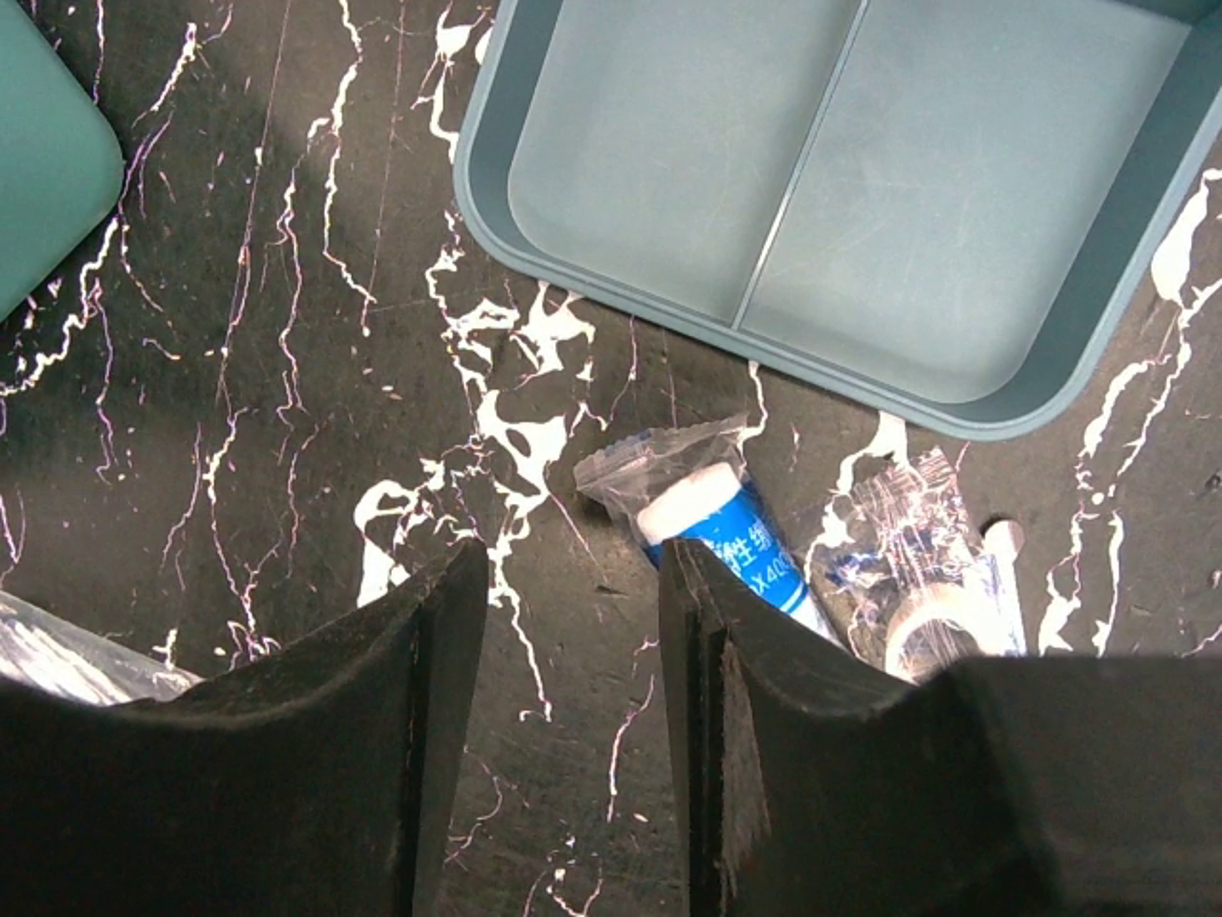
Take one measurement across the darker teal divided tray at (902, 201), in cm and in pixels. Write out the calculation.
Real size ≈ 15.7 cm
Opposite edges: (466, 219), (1171, 219)
Size in pixels = 1171 - 466 = 705 px
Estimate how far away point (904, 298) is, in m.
0.194
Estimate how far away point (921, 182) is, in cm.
18.8
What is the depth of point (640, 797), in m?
0.237
